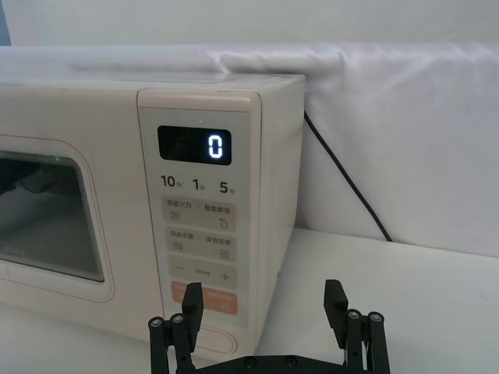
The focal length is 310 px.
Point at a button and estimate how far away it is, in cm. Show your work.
Location: (189, 269)
Edge pixels: (169, 264), (236, 279)
Apparent span = √((236 - 169)² + (279 - 264)²) = 69 px
Physical span ≈ 5.8 cm
Depth = focal length × physical span / apparent span = 310 × 5.8 / 69 = 26.1 cm
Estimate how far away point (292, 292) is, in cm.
39.5
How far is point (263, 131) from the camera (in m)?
0.203
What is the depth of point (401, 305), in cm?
37.5
